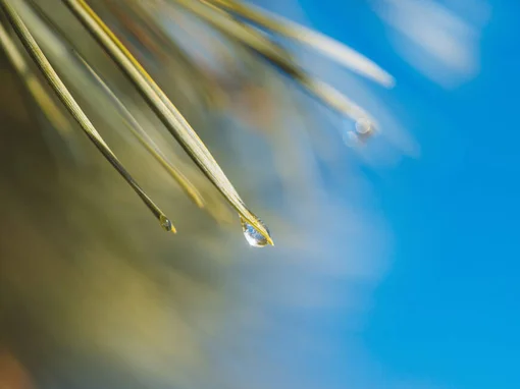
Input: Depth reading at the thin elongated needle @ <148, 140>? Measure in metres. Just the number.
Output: 0.075
